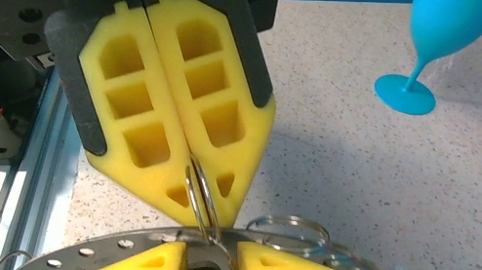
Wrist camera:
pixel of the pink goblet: not in the image
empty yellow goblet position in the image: not in the image
